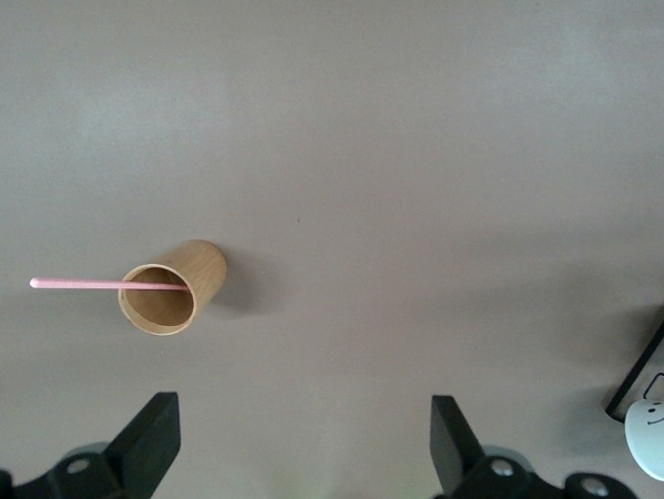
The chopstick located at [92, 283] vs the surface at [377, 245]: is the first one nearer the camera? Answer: Yes.
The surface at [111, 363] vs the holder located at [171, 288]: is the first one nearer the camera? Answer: No.
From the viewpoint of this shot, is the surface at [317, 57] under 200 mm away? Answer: No.
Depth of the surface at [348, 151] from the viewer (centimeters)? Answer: 53.4 cm.
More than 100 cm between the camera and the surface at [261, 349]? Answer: No.
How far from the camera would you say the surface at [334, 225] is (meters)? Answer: 0.555 m.
